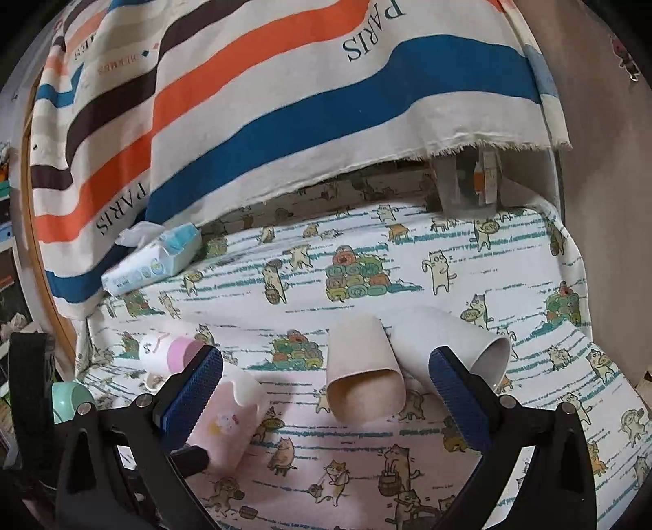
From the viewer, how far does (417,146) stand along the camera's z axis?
223mm

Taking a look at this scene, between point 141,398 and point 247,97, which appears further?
point 247,97

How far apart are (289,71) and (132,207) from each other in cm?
36.0

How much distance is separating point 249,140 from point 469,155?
0.272 meters

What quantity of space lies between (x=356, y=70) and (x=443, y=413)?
0.392m

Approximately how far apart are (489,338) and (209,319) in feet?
1.150

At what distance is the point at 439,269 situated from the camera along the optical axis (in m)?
0.271

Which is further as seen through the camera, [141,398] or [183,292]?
[183,292]

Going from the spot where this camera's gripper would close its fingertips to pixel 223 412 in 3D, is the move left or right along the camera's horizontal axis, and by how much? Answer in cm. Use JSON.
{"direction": "left", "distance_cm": 9.2}

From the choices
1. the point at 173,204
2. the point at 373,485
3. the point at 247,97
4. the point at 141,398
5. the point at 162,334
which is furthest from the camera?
the point at 173,204

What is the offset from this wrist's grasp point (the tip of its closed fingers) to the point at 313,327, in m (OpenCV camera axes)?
(-0.017, 0.030, 0.184)

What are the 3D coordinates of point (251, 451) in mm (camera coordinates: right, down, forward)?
(-75, 177, 198)

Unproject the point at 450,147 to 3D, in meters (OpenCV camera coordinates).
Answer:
(0.108, -0.111, 0.178)

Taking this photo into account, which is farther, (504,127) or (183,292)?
(183,292)

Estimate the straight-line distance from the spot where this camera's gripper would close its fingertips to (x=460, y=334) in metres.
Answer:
0.134

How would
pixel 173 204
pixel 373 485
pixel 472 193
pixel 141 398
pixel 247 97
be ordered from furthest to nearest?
1. pixel 173 204
2. pixel 247 97
3. pixel 472 193
4. pixel 373 485
5. pixel 141 398

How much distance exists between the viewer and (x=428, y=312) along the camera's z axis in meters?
0.246

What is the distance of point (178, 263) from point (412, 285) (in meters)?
0.335

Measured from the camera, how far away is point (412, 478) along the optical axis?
0.141 meters

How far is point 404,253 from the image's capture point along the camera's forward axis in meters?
0.274

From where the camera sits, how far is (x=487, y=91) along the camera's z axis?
0.467 ft

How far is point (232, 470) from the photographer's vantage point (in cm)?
16.7

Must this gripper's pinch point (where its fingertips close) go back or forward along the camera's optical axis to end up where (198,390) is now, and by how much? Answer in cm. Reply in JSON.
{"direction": "back", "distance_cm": 4.8}

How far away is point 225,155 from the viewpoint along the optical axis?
0.314 m

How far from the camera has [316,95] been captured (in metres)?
0.250

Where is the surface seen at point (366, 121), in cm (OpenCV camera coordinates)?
(4.8, -18.5, 25.9)

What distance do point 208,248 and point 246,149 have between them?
0.201 m
